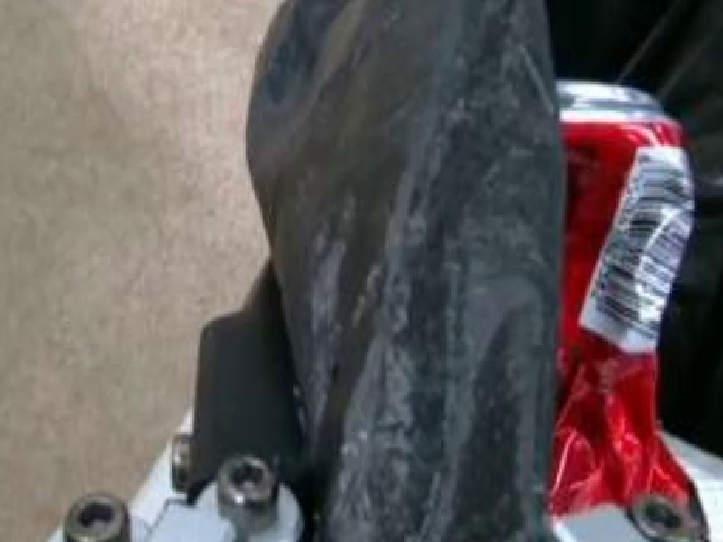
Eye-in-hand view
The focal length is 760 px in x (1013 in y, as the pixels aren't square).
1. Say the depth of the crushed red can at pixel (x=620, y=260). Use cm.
14.4 cm
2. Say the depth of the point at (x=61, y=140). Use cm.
59.0 cm
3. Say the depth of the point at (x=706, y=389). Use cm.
23.4 cm
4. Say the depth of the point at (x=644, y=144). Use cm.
13.8 cm
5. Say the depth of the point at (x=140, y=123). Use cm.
64.4 cm
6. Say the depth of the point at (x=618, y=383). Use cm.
14.8 cm
